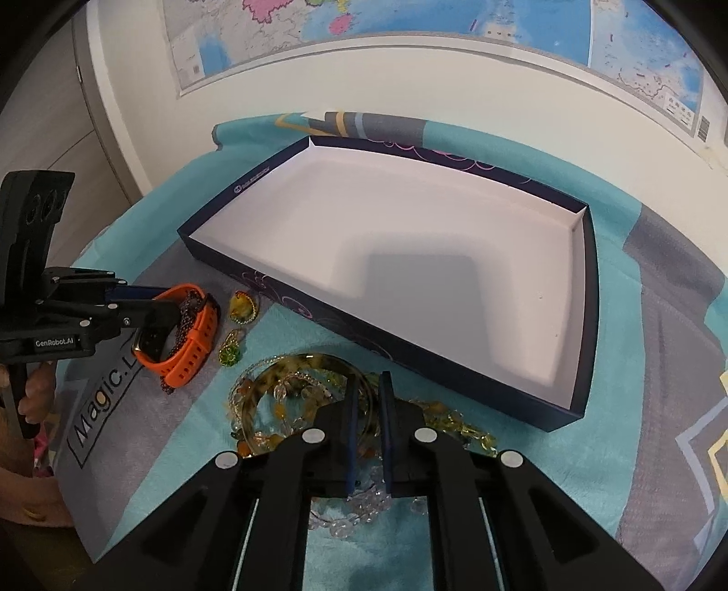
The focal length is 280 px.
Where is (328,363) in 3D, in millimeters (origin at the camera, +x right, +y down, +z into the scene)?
(-19, 24, 136)

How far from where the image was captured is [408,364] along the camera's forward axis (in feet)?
0.43

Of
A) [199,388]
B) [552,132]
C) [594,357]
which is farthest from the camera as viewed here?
[552,132]

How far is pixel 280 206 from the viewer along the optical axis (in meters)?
0.23

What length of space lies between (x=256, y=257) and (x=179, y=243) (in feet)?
0.37

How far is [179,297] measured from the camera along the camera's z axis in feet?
0.54

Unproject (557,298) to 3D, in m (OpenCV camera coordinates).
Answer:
(0.127, -0.010, 0.155)

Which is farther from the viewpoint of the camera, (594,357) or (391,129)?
(391,129)

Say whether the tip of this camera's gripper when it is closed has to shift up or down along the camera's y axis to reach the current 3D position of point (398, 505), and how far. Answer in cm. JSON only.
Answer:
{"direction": "down", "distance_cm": 4.8}

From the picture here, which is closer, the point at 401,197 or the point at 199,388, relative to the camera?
the point at 199,388

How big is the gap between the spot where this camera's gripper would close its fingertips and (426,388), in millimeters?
29

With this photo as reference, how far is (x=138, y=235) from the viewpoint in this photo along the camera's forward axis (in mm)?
259

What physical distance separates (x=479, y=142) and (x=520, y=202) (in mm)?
89

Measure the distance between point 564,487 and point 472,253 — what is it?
0.16 metres

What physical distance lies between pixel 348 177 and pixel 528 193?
0.559ft

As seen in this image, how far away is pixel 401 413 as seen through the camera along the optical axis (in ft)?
0.30

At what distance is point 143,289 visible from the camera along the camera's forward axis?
156 mm

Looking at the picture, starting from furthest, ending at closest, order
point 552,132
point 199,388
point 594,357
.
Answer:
point 552,132 > point 199,388 > point 594,357

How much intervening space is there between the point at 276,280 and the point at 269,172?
0.573ft

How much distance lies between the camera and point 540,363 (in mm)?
132

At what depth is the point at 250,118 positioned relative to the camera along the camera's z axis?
0.37m

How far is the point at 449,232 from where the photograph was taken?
19.5 cm

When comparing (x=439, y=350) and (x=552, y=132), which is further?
(x=552, y=132)

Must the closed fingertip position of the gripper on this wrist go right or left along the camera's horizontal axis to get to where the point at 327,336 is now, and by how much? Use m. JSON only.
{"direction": "left", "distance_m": 0.023}

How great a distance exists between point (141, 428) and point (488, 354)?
219mm

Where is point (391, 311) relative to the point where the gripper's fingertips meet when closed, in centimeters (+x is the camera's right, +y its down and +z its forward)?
(1.3, -3.8, 3.1)

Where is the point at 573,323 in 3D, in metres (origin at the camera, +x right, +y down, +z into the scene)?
(0.128, 0.006, 0.138)
